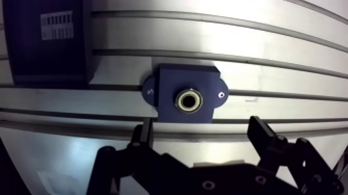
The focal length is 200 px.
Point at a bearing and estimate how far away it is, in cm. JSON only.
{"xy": [189, 100], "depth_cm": 24.9}
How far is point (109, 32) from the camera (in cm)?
23.3
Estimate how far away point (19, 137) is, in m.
0.293
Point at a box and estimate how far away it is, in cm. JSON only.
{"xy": [46, 51], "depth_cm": 23.1}
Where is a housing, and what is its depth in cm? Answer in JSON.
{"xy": [171, 106], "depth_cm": 25.5}
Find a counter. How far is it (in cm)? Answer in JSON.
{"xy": [268, 41], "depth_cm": 24.1}
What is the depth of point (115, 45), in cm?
24.1
